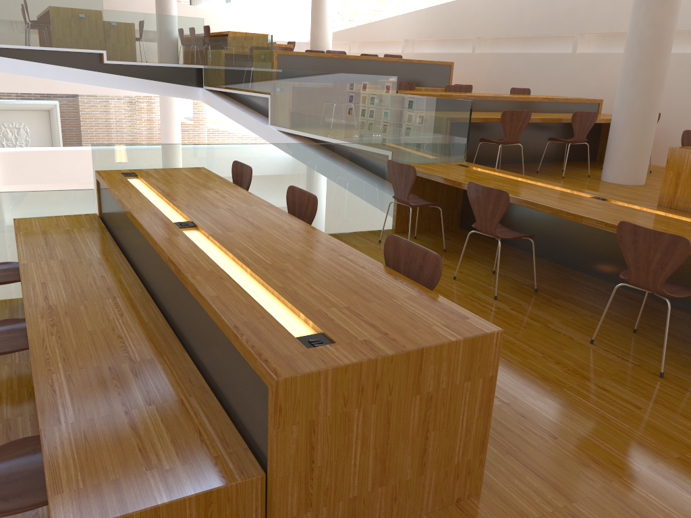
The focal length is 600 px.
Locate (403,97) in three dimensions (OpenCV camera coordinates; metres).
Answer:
(0.59, -1.65, 6.11)

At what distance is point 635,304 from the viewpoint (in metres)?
3.85

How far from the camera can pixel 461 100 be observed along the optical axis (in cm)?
544

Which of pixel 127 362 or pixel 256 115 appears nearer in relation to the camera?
pixel 127 362

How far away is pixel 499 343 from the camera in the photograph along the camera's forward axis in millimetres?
1855

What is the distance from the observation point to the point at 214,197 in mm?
3459

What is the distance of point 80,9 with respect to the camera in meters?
9.25

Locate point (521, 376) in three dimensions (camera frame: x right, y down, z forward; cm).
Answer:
(84, 56, 285)

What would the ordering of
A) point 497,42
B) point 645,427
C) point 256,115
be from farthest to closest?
point 497,42
point 256,115
point 645,427

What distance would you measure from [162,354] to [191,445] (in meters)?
0.61

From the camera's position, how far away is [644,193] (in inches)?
223

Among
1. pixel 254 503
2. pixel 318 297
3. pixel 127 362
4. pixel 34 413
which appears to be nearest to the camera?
pixel 254 503

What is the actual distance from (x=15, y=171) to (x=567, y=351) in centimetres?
1356

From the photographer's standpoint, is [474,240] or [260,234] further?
[474,240]

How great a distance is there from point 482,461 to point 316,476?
2.10 feet

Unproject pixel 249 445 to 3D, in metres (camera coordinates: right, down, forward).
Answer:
(-0.28, 0.55, 1.77)

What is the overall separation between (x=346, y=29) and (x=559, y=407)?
13.1 meters

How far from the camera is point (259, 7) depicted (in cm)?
1520

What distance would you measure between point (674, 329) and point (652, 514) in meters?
1.82

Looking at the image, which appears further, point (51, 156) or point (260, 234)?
point (51, 156)

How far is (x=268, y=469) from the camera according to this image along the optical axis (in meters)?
1.60

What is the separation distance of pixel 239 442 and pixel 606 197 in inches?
130

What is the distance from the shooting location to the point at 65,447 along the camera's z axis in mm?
1684
